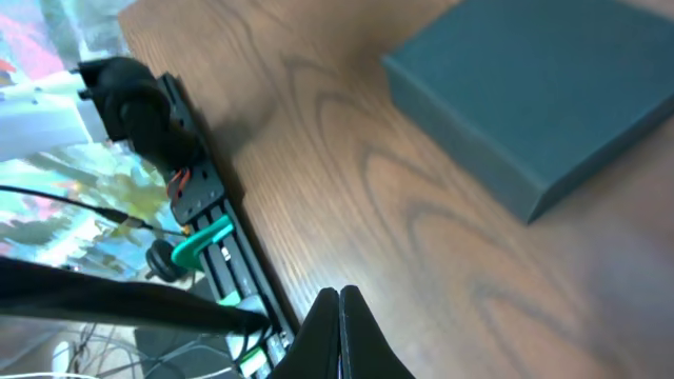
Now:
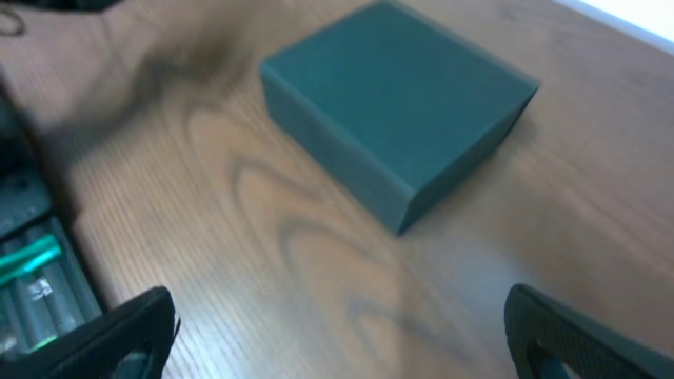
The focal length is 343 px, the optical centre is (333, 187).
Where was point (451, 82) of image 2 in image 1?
[598, 57]
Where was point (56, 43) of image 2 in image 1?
[213, 52]
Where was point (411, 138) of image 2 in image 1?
[544, 126]
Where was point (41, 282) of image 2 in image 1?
[223, 250]
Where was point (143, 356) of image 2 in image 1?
on the gripper
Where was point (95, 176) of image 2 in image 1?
[250, 165]
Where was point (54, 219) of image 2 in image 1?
[226, 201]
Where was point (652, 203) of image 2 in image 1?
out of view
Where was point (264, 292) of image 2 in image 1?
[392, 270]
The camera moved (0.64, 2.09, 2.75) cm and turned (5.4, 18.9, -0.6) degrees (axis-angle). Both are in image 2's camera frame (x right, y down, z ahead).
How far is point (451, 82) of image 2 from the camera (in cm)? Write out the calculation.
In image 1: (598, 57)
Lens distortion: small
Corrected for the turn = (598, 57) rotated by (-5.4, -18.9, 0.6) degrees = (446, 112)
Parallax in y = 112 - 82 = 30 px
Pixels from centre = 112 - 187 = -75 px
Depth = (focal length · move down - pixels from centre · move ahead) / parallax = (343 · 2.09 - (-75) · 2.75) / 30 = (716.87 - (-206.25)) / 30 = 923.12 / 30 = 30.8 cm
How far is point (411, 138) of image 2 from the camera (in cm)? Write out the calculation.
In image 1: (544, 126)
Lens distortion: small
Corrected for the turn = (544, 126) rotated by (-5.4, -18.9, 0.6) degrees = (409, 166)
Parallax in y = 166 - 138 = 28 px
Pixels from centre = 166 - 187 = -21 px
Depth = (focal length · move down - pixels from centre · move ahead) / parallax = (343 · 2.09 - (-21) · 2.75) / 28 = (716.87 - (-57.75)) / 28 = 774.62 / 28 = 27.7 cm
